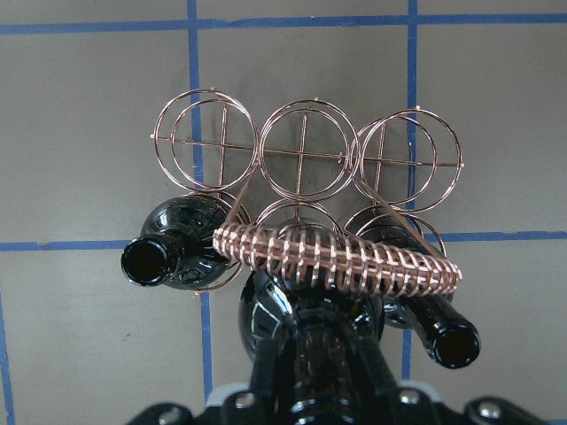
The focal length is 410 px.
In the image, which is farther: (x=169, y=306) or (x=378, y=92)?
(x=169, y=306)

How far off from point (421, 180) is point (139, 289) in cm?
34.8

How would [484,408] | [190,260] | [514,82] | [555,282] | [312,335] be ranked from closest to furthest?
[484,408] < [312,335] < [190,260] < [514,82] < [555,282]

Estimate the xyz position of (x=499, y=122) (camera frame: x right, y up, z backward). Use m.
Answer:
(0.234, 0.097, -0.454)

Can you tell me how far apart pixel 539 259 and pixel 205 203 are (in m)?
0.397

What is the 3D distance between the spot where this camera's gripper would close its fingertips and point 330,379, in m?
0.039

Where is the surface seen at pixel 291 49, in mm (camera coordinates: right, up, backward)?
(4, 174, -442)

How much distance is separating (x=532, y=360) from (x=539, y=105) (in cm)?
30.1

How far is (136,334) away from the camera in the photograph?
0.485 m

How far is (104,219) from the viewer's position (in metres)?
0.466

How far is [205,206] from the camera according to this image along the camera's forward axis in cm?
30.5

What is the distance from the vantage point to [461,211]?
1.534 ft

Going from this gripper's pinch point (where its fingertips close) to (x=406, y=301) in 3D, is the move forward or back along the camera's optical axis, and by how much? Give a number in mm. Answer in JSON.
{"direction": "forward", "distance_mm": 115}

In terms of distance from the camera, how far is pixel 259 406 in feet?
0.350

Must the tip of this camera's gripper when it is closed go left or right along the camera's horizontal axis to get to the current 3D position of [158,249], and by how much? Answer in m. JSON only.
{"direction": "left", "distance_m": 0.079}

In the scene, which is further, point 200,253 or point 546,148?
point 546,148

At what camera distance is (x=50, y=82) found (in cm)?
44.6

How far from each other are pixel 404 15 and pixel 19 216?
48.3 centimetres

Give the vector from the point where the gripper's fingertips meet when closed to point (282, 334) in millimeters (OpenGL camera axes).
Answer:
(-13, 11, 0)

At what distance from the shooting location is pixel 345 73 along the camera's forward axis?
1.462ft

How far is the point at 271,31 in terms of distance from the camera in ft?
1.441

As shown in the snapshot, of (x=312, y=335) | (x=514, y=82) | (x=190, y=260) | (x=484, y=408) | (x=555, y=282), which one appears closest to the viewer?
(x=484, y=408)

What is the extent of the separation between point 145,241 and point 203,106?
0.895 ft

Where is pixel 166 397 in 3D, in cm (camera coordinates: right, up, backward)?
(-14.9, -22.7, -49.6)

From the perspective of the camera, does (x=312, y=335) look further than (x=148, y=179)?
No

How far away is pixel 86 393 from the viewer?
49.5 centimetres

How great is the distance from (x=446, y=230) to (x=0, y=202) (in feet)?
1.676
